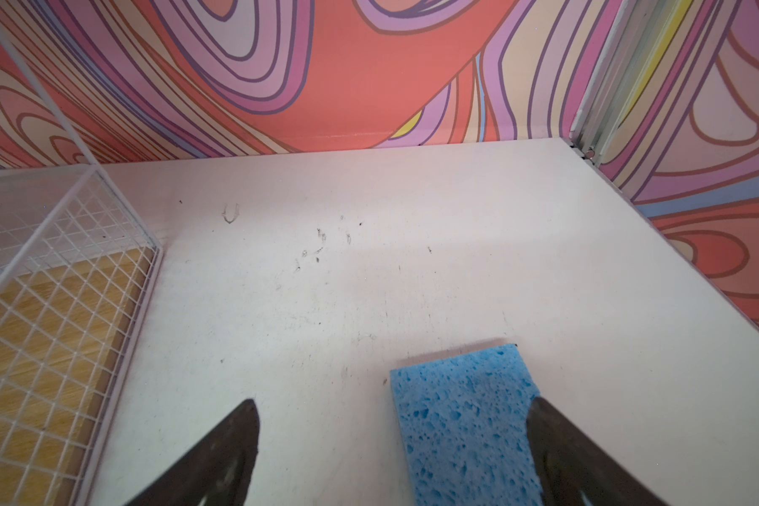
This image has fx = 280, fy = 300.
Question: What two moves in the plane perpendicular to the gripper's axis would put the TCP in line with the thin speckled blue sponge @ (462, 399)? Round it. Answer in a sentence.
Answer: Move 4 cm right and 4 cm down.

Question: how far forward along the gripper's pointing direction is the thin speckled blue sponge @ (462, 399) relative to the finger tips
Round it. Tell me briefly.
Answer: The thin speckled blue sponge @ (462, 399): 4 cm.

